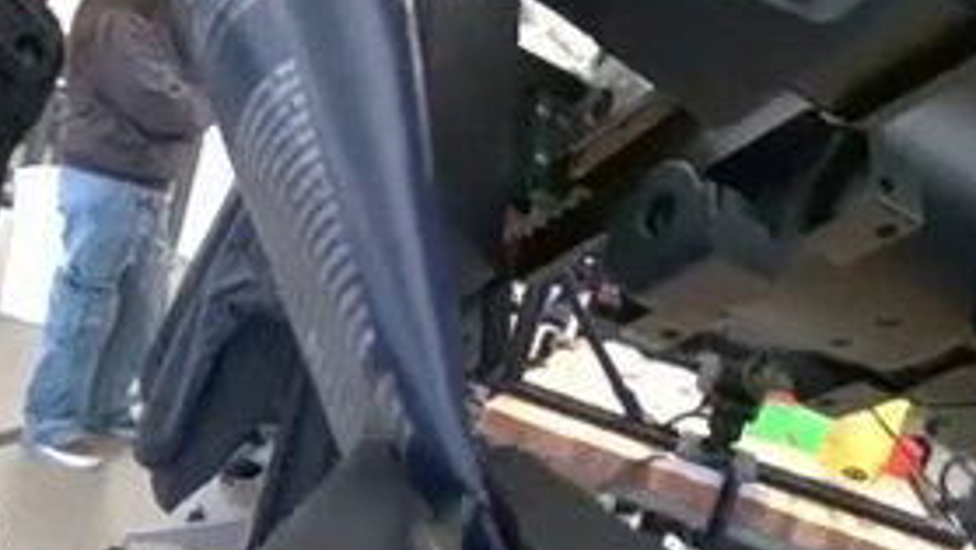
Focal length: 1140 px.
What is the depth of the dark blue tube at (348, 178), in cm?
12.9
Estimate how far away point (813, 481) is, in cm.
176.2
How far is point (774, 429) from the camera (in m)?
1.913
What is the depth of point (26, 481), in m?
3.182
